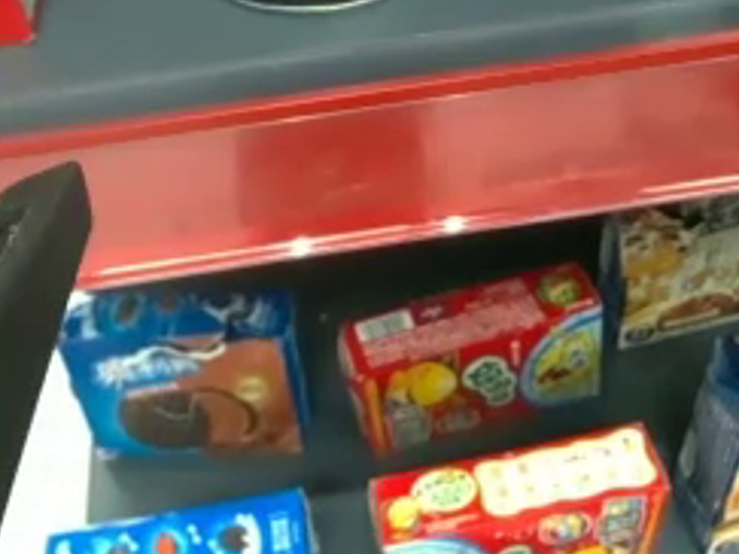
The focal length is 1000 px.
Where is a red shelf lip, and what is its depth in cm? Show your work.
Position in the image: (427, 132)
Endpoints: (431, 81), (453, 229)
Size in the image = sqrt((453 - 431)^2 + (229 - 81)^2) = 150 px
True size ≈ 3.8 cm
Distance from the camera = focal length * true size / size in the image = 1000 * 3.8 / 150 = 25.3 cm
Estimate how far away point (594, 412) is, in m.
0.64
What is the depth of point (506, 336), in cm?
58.5
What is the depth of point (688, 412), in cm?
63.6
